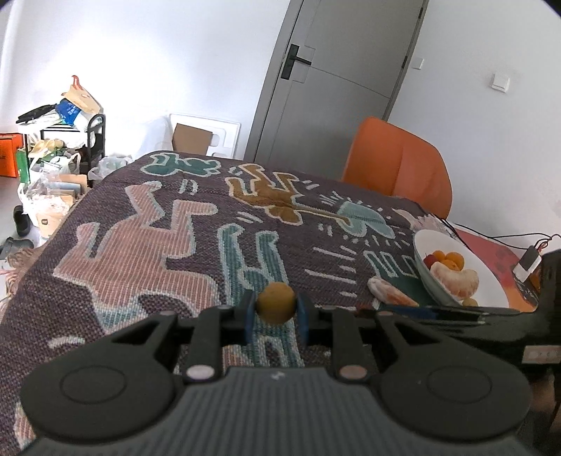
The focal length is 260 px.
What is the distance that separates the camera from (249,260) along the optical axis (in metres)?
0.27

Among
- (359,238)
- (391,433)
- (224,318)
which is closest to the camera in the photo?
(391,433)

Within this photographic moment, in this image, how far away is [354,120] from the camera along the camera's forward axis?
1.61 metres

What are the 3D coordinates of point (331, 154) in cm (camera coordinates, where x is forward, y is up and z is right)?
(174.4, 55.8, 37.9)

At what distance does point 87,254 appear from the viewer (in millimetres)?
201

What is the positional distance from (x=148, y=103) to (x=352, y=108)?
52.93 inches

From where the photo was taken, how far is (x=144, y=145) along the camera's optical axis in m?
1.33

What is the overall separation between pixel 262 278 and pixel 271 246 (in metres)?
0.05

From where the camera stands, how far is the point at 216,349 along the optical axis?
7.1cm

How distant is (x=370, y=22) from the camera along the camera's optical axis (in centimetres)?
119.1

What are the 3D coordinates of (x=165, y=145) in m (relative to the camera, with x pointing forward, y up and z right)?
(1.382, 0.528, -0.661)

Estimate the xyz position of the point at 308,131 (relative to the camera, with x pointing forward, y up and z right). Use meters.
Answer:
(1.632, 0.680, 0.208)

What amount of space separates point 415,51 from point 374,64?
1.143 feet

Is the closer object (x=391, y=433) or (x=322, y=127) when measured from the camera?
(x=391, y=433)

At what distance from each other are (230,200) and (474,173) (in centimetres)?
114.7

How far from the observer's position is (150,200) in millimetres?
303

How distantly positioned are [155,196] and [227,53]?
1.41 meters

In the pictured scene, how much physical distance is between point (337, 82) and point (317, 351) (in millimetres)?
1685

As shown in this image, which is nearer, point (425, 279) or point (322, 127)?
point (425, 279)

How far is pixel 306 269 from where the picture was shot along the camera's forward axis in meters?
0.28

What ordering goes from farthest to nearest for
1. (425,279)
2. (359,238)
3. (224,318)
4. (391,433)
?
(359,238)
(425,279)
(224,318)
(391,433)

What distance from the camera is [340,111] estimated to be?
1.57 metres

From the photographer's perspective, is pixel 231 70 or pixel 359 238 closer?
pixel 359 238
